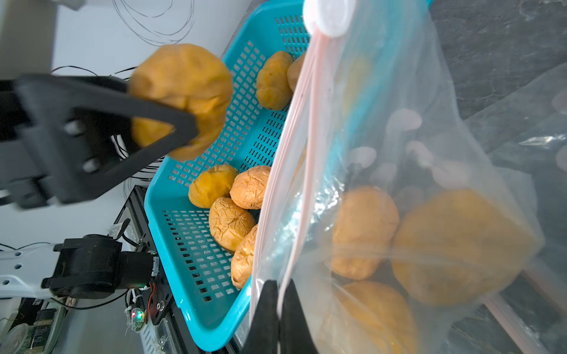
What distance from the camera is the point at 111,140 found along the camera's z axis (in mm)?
140

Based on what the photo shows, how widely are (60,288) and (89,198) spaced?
30.0 cm

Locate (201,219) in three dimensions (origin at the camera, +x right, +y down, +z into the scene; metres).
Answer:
(-0.126, 0.067, 0.325)

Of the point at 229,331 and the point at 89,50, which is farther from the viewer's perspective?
the point at 89,50

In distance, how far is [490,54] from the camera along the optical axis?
0.678ft

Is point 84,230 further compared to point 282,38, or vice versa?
point 84,230

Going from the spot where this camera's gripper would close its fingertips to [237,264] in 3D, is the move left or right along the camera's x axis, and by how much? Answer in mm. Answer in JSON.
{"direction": "left", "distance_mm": 44}

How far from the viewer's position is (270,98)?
31.3cm

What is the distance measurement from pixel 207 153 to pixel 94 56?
405 millimetres

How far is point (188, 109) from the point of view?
0.135 metres

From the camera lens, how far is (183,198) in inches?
13.56

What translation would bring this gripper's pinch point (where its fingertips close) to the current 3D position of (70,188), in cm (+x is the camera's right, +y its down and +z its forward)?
(-12.1, -4.4, 1.9)

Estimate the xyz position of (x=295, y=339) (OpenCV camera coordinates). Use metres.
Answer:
(0.005, 0.047, 0.061)

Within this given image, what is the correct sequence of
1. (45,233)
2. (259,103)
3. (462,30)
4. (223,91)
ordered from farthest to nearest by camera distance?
(45,233) > (259,103) > (462,30) > (223,91)

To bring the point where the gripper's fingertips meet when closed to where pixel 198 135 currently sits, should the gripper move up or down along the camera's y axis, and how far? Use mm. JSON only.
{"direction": "up", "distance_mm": 78}

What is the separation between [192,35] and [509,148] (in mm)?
705

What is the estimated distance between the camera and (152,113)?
12.5 centimetres

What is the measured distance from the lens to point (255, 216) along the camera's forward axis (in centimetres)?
30.8

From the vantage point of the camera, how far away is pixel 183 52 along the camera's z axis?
13.8cm

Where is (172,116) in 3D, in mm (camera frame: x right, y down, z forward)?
(-69, -36, 129)

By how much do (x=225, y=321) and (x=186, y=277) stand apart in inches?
3.03

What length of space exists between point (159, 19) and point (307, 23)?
65.0cm

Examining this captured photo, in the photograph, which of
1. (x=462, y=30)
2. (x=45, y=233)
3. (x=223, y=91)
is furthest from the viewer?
(x=45, y=233)

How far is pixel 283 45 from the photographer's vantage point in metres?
0.326

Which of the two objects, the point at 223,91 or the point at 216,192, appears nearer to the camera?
the point at 223,91

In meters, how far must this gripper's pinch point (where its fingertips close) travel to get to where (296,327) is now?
0.031

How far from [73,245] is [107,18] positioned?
1.557 feet
